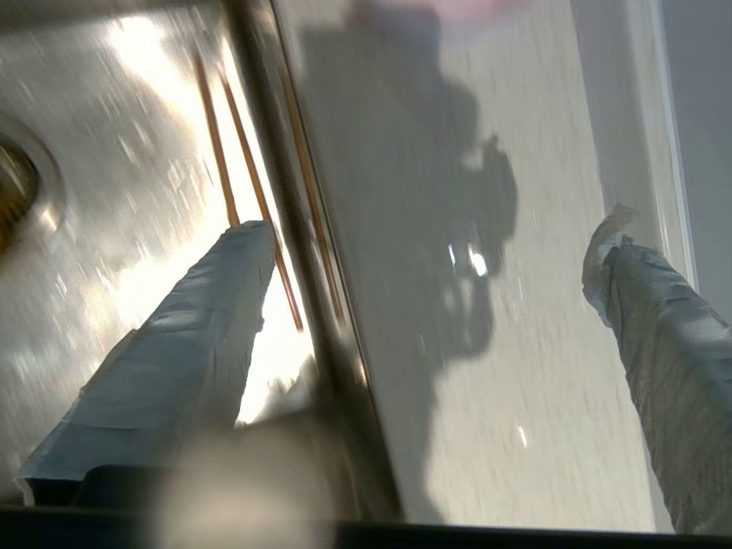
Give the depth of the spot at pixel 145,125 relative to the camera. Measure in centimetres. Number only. 42.5
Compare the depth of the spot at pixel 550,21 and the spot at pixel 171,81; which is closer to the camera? spot at pixel 550,21
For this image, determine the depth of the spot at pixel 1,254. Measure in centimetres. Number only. 42.2
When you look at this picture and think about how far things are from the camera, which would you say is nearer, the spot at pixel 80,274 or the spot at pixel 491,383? spot at pixel 491,383
